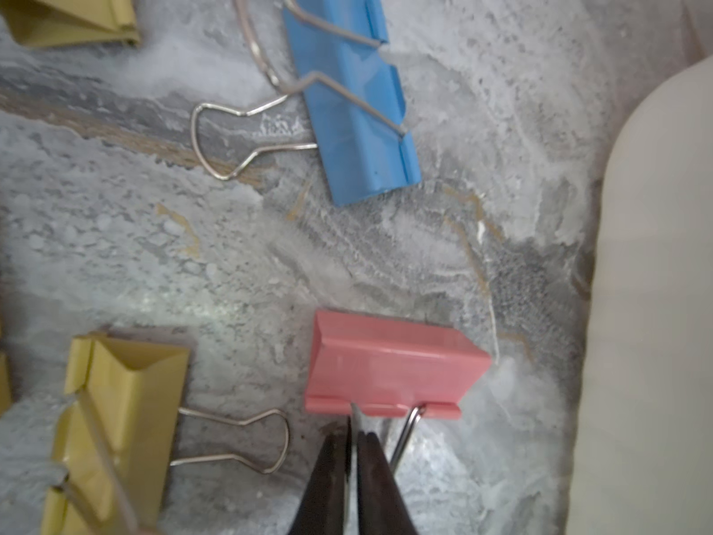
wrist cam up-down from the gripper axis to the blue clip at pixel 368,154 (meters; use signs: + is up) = +0.079
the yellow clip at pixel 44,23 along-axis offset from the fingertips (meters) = 0.020
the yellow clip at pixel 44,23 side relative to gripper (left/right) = left
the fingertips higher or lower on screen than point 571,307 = lower
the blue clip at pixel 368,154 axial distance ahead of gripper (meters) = 0.017
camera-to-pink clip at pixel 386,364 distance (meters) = 0.083
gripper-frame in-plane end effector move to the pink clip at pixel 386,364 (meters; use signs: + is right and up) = (+0.010, +0.030)
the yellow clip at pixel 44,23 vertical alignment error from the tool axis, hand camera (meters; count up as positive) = +0.104
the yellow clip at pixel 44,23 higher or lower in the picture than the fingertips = higher
